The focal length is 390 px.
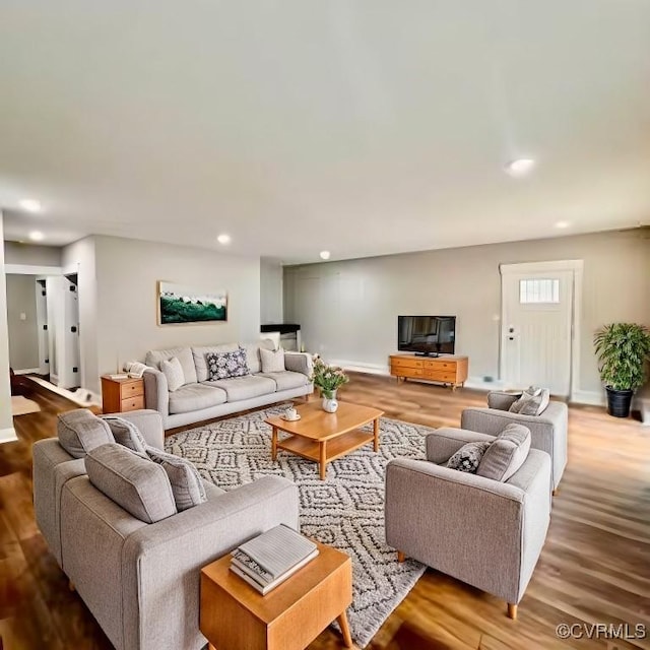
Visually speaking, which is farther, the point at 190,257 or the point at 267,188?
the point at 190,257

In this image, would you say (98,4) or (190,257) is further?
(190,257)

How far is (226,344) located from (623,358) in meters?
5.38

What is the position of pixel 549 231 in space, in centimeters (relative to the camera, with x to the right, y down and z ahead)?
(302, -126, 519)

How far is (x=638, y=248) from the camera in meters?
5.11

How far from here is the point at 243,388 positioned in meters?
4.90

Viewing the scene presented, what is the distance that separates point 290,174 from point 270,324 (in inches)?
248

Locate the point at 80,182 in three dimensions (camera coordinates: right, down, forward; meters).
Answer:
(-1.93, -1.13, 3.05)

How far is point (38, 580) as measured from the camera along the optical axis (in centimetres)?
204

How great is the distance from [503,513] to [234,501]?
3.90 ft

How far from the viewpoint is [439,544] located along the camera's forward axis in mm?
1948

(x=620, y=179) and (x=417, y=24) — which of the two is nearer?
(x=417, y=24)

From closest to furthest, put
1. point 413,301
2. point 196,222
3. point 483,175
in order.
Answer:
point 483,175, point 196,222, point 413,301

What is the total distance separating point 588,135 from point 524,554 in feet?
7.53

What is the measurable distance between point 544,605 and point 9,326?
9.39 meters

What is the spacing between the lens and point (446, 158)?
2.59 meters

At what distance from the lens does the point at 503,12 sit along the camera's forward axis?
132 centimetres

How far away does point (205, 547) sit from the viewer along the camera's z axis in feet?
4.91

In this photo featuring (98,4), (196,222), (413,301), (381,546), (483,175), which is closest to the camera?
(98,4)

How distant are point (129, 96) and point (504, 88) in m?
1.76

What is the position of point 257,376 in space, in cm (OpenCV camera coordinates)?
(-95, 72, 546)

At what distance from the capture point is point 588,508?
2756 millimetres

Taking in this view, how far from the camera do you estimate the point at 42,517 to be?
84.0 inches
